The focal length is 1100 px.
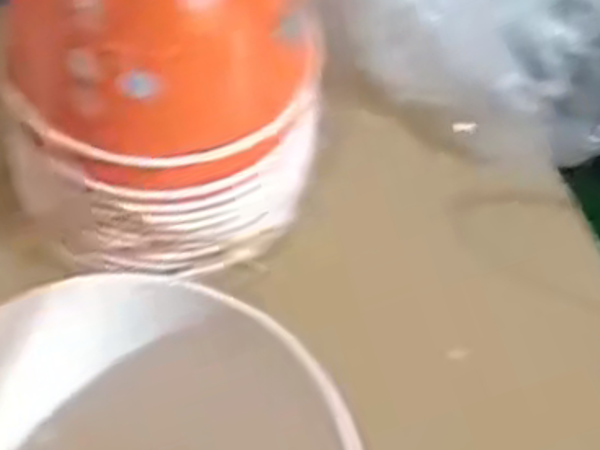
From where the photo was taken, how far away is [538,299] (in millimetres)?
572

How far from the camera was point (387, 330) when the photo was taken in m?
0.56

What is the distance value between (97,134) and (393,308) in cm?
17.5

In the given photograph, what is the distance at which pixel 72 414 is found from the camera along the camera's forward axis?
0.48 m

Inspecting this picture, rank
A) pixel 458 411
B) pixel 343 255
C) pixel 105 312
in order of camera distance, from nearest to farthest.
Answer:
pixel 105 312 → pixel 458 411 → pixel 343 255

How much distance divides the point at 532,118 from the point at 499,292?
0.353ft

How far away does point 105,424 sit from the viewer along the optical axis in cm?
48.5

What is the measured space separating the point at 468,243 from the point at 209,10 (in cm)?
20.7

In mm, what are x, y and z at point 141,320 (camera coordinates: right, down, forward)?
(-71, 42, 488)

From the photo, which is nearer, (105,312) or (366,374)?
(105,312)

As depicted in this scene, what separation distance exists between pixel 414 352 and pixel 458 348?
0.02m

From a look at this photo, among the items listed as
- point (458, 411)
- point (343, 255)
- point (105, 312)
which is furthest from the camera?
point (343, 255)

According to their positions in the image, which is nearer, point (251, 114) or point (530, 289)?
point (251, 114)

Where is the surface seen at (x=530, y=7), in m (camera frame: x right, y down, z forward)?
(0.133, -0.127, 0.653)

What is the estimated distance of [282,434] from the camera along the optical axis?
493 millimetres

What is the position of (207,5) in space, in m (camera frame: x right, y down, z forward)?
(-0.039, -0.095, 0.467)

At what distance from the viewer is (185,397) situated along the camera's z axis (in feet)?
1.62

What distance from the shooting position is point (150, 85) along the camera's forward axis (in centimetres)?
48.1

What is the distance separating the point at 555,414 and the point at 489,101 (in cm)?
17.9

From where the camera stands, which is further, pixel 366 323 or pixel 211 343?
pixel 366 323

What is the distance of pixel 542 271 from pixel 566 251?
2.3 centimetres

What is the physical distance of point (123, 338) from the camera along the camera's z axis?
0.48m

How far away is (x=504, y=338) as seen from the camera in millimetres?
557
